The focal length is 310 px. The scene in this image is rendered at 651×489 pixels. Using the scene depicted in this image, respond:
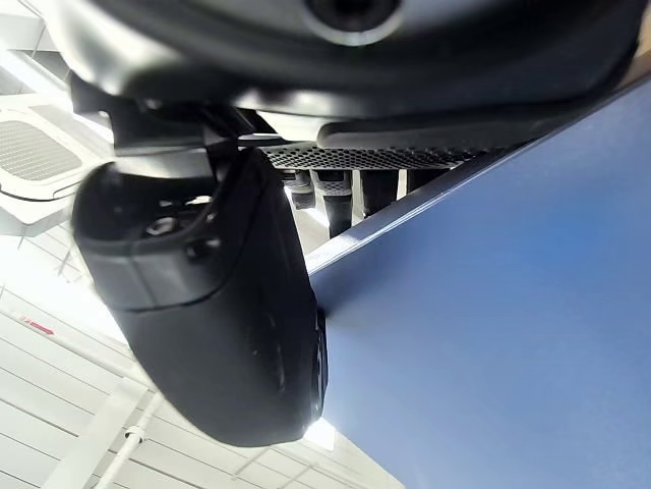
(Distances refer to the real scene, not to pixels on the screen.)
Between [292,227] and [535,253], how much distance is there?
5.7cm

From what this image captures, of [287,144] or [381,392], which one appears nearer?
[287,144]

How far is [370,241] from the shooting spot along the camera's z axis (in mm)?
86

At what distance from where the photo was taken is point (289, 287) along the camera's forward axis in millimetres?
67

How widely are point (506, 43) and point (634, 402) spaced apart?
3.94 inches

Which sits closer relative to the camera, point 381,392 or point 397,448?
point 381,392

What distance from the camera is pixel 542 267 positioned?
7.2cm

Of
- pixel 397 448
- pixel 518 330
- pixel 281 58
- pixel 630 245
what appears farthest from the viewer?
pixel 397 448

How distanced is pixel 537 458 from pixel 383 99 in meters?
0.143

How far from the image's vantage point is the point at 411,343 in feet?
0.346

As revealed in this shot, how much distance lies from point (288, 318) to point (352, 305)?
0.043 metres

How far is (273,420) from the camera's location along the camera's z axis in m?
0.067

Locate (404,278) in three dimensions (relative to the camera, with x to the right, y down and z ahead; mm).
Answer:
(21, 8, 89)

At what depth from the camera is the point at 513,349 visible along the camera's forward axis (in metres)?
0.089

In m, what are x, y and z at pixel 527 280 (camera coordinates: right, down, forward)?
(0.049, 0.008, 0.076)

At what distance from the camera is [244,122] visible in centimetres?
6.2

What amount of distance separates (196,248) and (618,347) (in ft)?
0.330

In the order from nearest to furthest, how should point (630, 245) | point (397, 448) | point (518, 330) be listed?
point (630, 245)
point (518, 330)
point (397, 448)

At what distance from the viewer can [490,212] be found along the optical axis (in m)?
0.069

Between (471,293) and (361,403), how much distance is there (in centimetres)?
9.3

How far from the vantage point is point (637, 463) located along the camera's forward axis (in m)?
0.092

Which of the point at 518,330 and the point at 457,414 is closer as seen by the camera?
the point at 518,330

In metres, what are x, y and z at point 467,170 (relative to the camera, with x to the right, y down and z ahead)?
(0.032, -0.019, 0.072)
